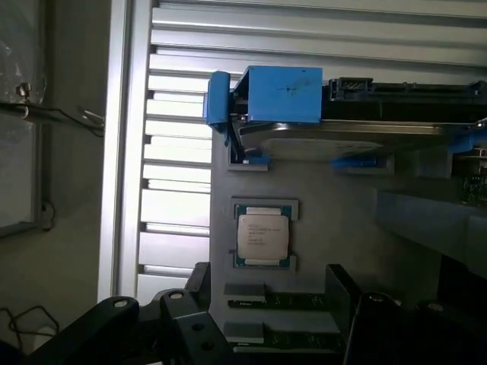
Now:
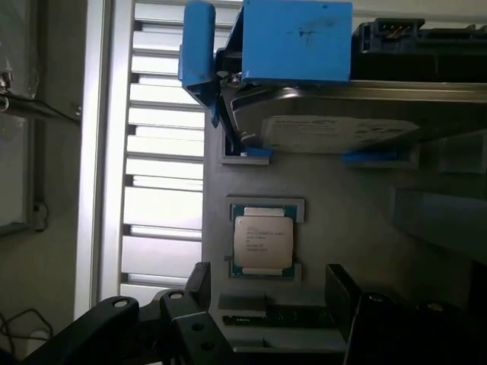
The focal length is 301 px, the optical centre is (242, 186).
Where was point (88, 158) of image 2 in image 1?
[110, 164]
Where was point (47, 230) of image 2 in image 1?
[54, 229]
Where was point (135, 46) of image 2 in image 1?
[151, 67]
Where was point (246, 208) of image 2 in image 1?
[248, 208]
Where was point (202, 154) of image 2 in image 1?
[209, 161]
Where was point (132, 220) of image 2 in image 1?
[147, 218]
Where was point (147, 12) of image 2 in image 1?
[161, 37]
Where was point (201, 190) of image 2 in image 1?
[209, 192]
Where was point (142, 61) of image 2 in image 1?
[157, 79]
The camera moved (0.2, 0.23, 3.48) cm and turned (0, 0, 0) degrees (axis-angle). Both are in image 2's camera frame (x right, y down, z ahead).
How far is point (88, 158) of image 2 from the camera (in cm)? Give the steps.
Match in image 1: (110, 164)
Lens distortion: small
Corrected for the turn = (110, 164) rotated by (0, 0, 0) degrees = (110, 164)
Shift in x = 110 - 88 = 22 px
Pixels from centre = 110 - 242 = -132 px
Depth = (focal length * move right - pixels from centre * move ahead) / shift = (301 * 0.2 - (-132) * 3.48) / 22 = (60.2 - (-459.36)) / 22 = 519.56 / 22 = 23.6 cm
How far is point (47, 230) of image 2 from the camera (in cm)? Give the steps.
Match in image 1: (54, 229)
Lens distortion: small
Corrected for the turn = (54, 229) rotated by (0, 0, 0) degrees = (54, 229)
Shift in x = 54 - 47 = 7 px, too small to triangulate
Depth by eye ~ 109.1 cm
